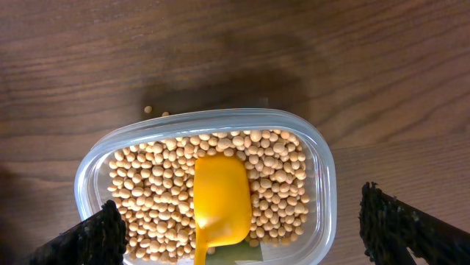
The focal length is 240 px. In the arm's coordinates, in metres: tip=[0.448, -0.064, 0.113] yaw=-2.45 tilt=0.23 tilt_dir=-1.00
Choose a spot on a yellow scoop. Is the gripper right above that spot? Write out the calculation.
Yellow scoop: pixel (222, 205)
Going straight down, the gripper lands at: (230, 164)
Offset right in the picture ≈ -0.005 m
Offset up in the picture ≈ -0.025 m
Picture right, in the arm's axes = (cos(yaw), sin(yaw)) = (cos(-2.45), sin(-2.45)) = (-0.770, -0.638)
Picture up, in the arm's axes = (-sin(yaw), cos(yaw)) = (0.638, -0.770)
Move = offset right × picture right + offset up × picture up = -0.005 × (-0.770, -0.638) + (-0.025) × (0.638, -0.770) = (-0.012, 0.022) m
New position = tip + move = (0.448, -0.064) + (-0.012, 0.022) = (0.436, -0.042) m
Length of the move = √((-0.012)² + 0.022²) = 0.025 m
Lined up (within 0.02 m)? 0.025 ≥ 0.02, so no
